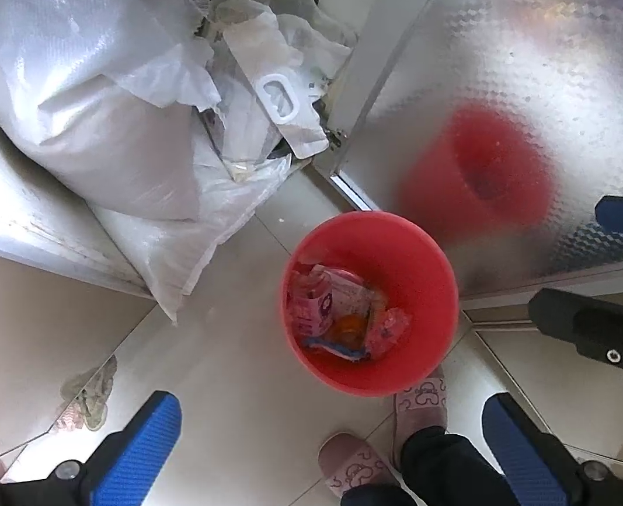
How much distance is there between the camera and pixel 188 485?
0.521 meters

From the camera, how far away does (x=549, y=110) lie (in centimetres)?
22.1

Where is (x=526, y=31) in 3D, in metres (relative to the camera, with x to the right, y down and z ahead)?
(0.150, -0.165, 0.186)

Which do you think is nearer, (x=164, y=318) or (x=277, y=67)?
(x=277, y=67)

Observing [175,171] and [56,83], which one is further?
[175,171]

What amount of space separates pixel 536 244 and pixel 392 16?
275mm

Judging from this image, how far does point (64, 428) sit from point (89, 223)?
42.9 cm

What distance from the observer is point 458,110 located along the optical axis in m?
0.303

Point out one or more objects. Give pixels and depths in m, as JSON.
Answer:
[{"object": "red bucket", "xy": [369, 300], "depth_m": 0.579}, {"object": "shiny patterned metal door", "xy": [587, 73], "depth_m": 0.170}]

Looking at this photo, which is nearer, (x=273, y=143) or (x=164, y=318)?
(x=273, y=143)

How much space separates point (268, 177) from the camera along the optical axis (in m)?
0.510

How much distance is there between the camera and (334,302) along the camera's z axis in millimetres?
568

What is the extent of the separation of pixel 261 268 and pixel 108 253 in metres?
0.296

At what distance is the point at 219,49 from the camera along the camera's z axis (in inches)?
13.52

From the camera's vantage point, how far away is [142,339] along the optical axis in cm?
56.7

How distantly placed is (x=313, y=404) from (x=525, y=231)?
44.8 cm

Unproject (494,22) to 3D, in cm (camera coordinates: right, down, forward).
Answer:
(13.2, -17.8, 20.2)

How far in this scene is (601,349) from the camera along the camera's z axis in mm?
75
